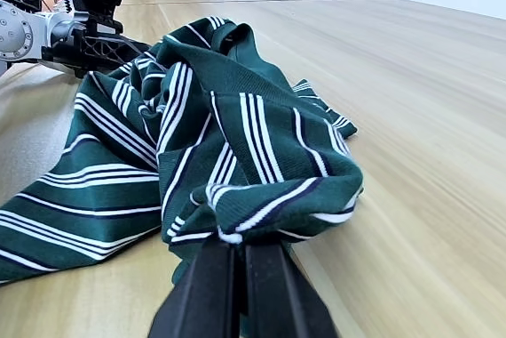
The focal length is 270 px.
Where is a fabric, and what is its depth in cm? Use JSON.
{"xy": [193, 143], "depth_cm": 13.3}
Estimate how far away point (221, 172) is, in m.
0.12
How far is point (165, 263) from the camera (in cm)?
14.4
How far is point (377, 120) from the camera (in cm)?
25.6
